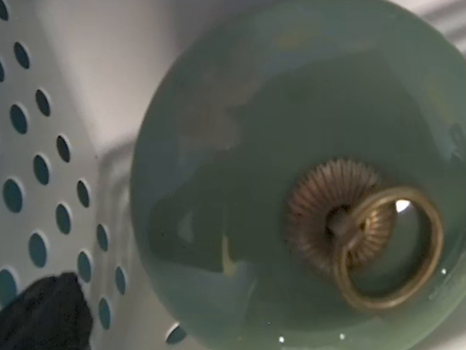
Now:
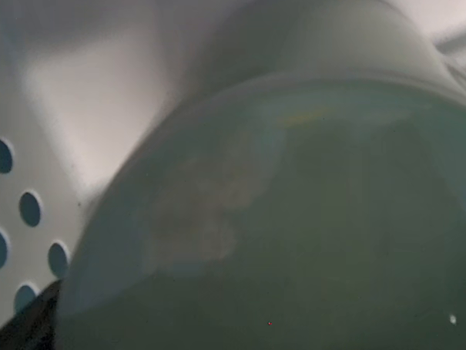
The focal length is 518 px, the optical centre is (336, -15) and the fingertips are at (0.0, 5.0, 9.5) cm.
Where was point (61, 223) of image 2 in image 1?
[83, 166]
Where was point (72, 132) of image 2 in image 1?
[92, 97]
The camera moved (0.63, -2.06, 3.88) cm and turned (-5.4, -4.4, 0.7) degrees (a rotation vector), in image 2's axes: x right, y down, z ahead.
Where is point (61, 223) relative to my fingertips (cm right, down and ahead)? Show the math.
In image 1: (83, 166)
Lens distortion: small
Corrected for the turn = (83, 166) rotated by (5.4, 4.4, -0.7) degrees = (138, 111)
Shift in y = 111 - 223 = -112 px
Pixels from centre = 111 - (-15) = 126 px
Depth = (focal length * move down - pixels from centre * move ahead) / shift = (518 * (-2.06) - 126 * 3.88) / (-112) = (-1067.08 - 488.88) / (-112) = -1555.96 / (-112) = 13.9 cm
Right of the camera ≈ -7.4 cm
Down from the camera ≈ 5.9 cm
From the fingertips = (right, down, depth) - fingertips = (-7.4, 5.9, 13.9) - (0.0, 5.0, 9.5) = (-7.4, 0.9, 4.4) cm
Between the fingers? no
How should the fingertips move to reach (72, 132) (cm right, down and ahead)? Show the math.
In image 1: (92, 97)
Lens distortion: small
Corrected for the turn = (92, 97) rotated by (5.4, 4.4, -0.7) degrees = (143, 47)
Shift in y = 47 - 132 = -85 px
Pixels from centre = 47 - (-15) = 62 px
Depth = (focal length * move down - pixels from centre * move ahead) / shift = (518 * (-2.06) - 62 * 3.88) / (-85) = (-1067.08 - 240.56) / (-85) = -1307.64 / (-85) = 15.4 cm
Right of the camera ≈ -7.9 cm
Down from the camera ≈ 4.0 cm
From the fingertips = (right, down, depth) - fingertips = (-7.9, 4.0, 15.4) - (0.0, 5.0, 9.5) = (-7.9, -1.0, 5.9) cm
Between the fingers? no
